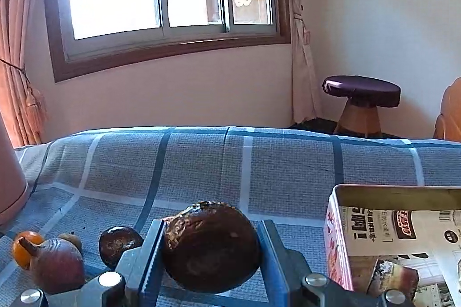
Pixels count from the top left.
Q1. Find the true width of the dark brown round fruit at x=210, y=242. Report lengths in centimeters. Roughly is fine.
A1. Roughly 4 centimeters.

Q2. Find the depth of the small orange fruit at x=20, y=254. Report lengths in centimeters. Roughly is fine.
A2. Maybe 20 centimeters.

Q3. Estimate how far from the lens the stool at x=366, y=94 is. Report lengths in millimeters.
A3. It's roughly 1591 millimeters from the lens.

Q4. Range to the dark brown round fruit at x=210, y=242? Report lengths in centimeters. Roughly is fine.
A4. 10 centimeters.

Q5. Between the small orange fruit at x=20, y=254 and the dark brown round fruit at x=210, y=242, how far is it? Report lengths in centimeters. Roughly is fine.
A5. 21 centimeters or so.

